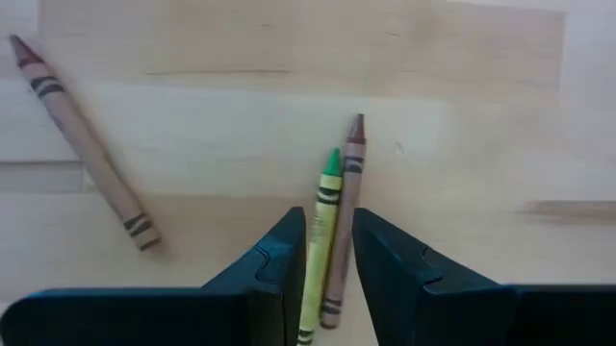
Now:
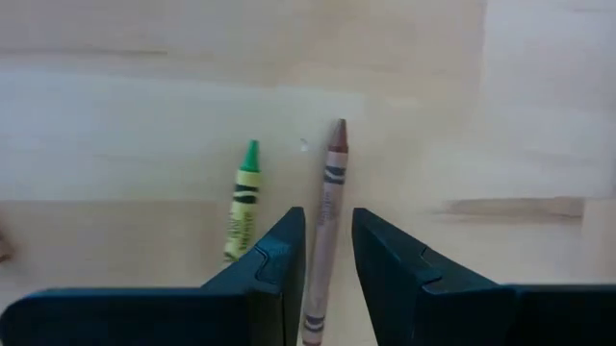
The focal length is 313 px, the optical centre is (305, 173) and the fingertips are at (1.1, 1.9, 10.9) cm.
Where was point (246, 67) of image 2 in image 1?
[350, 80]
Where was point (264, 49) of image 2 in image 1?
[365, 64]
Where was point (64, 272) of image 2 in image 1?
[198, 257]
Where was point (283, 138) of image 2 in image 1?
[380, 143]
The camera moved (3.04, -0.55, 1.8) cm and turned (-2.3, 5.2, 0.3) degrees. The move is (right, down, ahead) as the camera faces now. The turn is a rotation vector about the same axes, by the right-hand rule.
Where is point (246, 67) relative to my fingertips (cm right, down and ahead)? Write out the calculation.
In image 1: (350, 80)
Lens distortion: small
With the camera's turn undone = (350, 80) rotated by (2.3, -5.2, -0.3) degrees = (321, 67)
Disparity in x = 321 − 246 = 75 px
Pixels from centre = 321 − 305 = 16 px
Depth = (focal length × move right − pixels from centre × move ahead) / disparity = (313 × 3.04 − 16 × 1.8) / 75 = (951.52 − 28.8) / 75 = 922.72 / 75 = 12.3 cm
Right of the camera = (x − centre x) × depth / focal length = (246 − 305) × 12.3 / 313 = -2.3 cm
Down from the camera = (y − centre y) × depth / focal length = (67 − 173) × 12.3 / 313 = -4.2 cm
Offset = (right, down, depth) − fingertips = (-2.3, -4.2, 12.3) − (1.1, 1.9, 10.9) = (-3.4, -6.1, 1.4) cm
Between the fingers? no
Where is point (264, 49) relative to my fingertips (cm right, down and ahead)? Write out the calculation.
In image 1: (365, 64)
Lens distortion: small
With the camera's turn undone = (365, 64) rotated by (2.3, -5.2, -0.3) degrees = (336, 51)
Disparity in x = 336 − 264 = 72 px
Pixels from centre = 336 − 305 = 31 px
Depth = (focal length × move right − pixels from centre × move ahead) / disparity = (313 × 3.04 − 31 × 1.8) / 72 = (951.52 − 55.8) / 72 = 895.72 / 72 = 12.4 cm
Right of the camera = (x − centre x) × depth / focal length = (264 − 305) × 12.4 / 313 = -1.6 cm
Down from the camera = (y − centre y) × depth / focal length = (49 − 173) × 12.4 / 313 = -4.9 cm
Offset = (right, down, depth) − fingertips = (-1.6, -4.9, 12.4) − (1.1, 1.9, 10.9) = (-2.7, -6.8, 1.5) cm
Between the fingers? no
